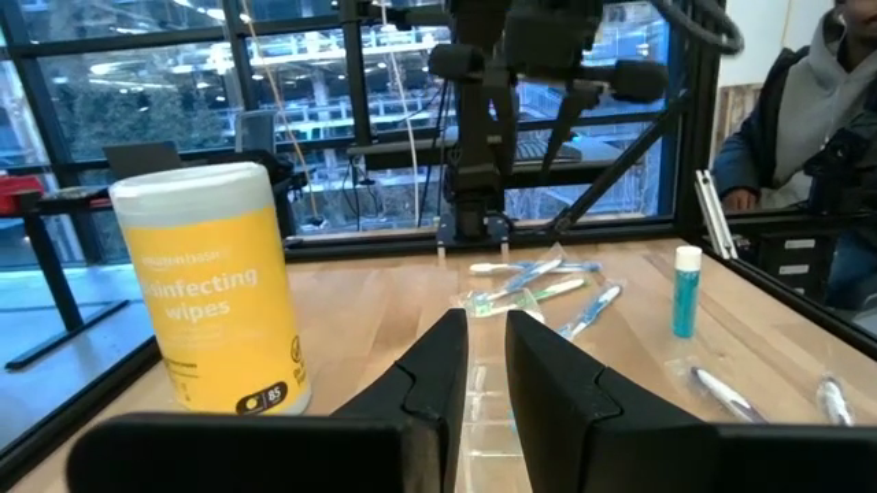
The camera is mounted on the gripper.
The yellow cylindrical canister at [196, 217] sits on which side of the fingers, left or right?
Left

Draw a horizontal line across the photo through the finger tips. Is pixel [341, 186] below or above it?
Above

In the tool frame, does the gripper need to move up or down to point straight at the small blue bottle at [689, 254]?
Down

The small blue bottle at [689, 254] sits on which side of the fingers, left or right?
Right

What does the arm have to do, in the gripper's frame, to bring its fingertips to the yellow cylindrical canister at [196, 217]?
Left by 17.6 cm, down by 2.4 cm, forward by 18.9 cm

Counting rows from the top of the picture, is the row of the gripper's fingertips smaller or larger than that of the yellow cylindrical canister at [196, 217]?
Larger

